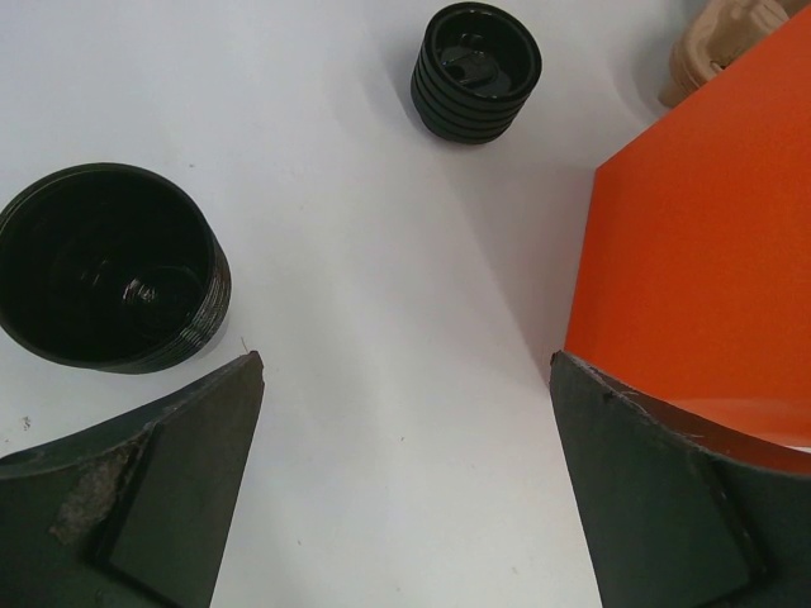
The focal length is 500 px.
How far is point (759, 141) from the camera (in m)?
0.256
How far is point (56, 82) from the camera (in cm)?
35.2
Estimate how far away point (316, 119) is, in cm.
38.9
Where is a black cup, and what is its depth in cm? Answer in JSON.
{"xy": [117, 278], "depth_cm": 30.0}
